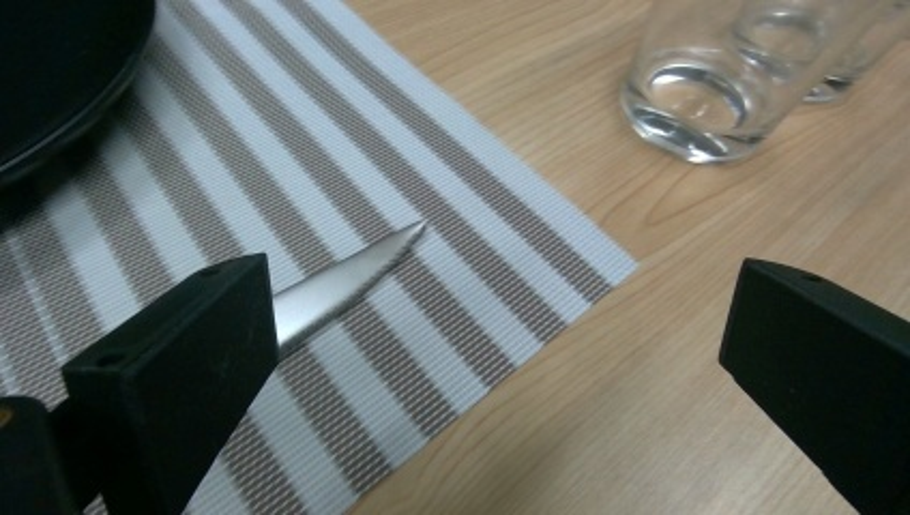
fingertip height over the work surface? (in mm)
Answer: 38
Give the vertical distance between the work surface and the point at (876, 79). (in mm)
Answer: 0
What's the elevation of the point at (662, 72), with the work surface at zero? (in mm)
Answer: 29
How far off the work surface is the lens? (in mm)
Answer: 138
